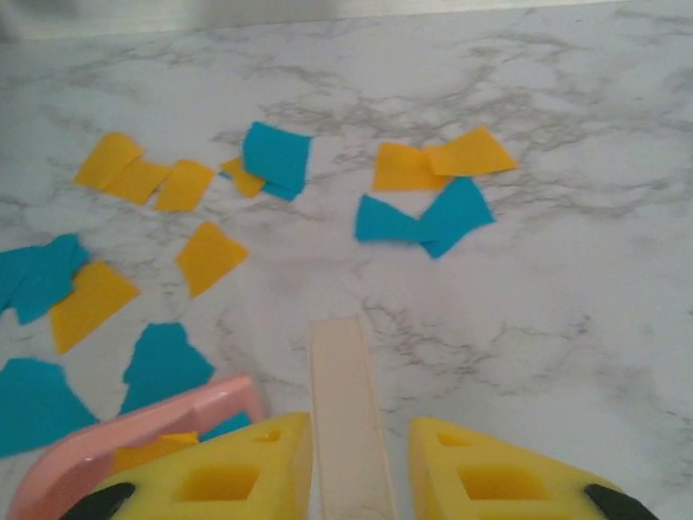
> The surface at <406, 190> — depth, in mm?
365 millimetres.
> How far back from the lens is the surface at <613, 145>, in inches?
14.4 inches.
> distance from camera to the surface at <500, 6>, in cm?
46.9 centimetres.
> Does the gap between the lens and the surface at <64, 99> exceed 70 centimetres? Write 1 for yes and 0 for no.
0
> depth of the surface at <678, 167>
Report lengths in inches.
13.7 inches.
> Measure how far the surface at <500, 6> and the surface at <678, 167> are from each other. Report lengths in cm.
24.4 centimetres.
